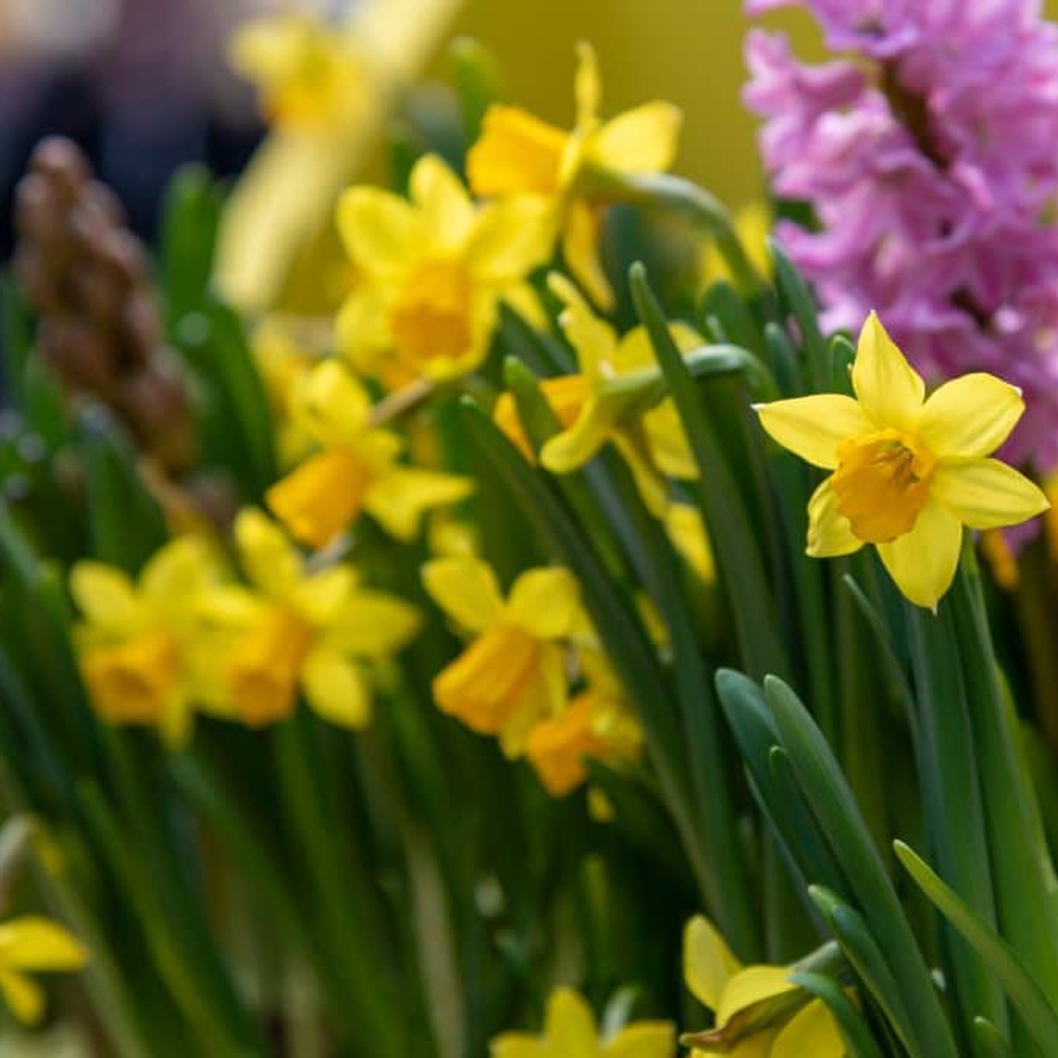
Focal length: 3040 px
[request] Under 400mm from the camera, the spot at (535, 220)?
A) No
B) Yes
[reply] A
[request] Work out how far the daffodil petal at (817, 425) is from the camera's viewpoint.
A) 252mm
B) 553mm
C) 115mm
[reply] B
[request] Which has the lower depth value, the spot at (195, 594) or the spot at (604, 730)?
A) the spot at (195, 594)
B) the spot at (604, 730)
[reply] B
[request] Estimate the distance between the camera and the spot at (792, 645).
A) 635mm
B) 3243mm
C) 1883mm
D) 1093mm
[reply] A
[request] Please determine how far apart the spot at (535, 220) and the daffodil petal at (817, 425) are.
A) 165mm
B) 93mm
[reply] A
